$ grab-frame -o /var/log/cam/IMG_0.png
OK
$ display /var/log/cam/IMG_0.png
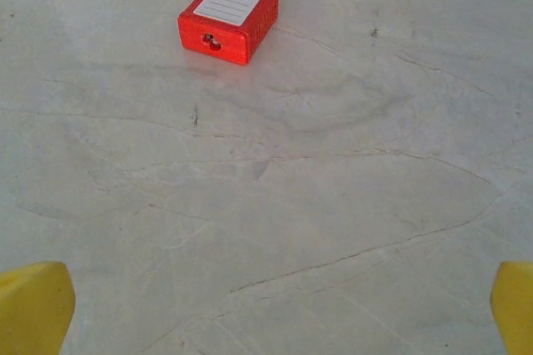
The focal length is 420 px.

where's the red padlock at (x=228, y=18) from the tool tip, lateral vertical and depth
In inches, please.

left by 1.0 inches, up by 1.2 inches, forward by 5.8 inches

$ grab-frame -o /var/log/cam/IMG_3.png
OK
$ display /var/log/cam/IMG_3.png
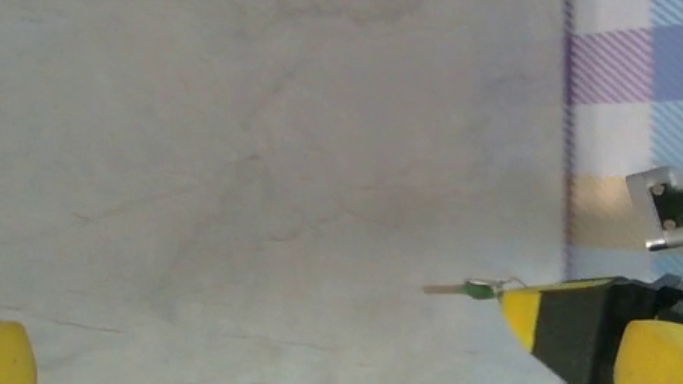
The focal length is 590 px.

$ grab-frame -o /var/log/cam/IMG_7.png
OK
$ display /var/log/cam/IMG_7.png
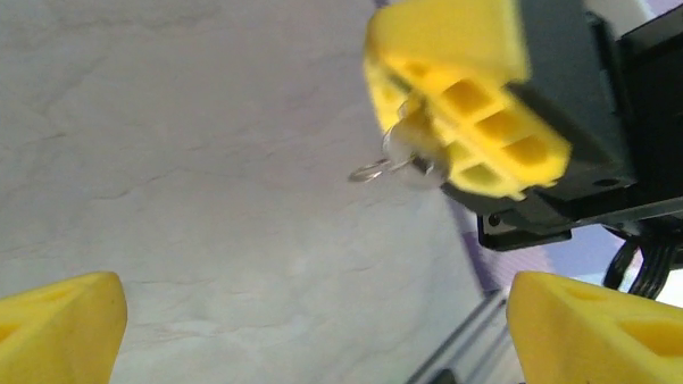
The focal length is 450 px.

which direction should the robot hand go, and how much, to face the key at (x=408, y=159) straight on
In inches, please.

right by 1.0 inches, up by 0.5 inches

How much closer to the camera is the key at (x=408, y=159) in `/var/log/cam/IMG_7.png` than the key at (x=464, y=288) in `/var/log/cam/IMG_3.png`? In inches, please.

14.2 inches

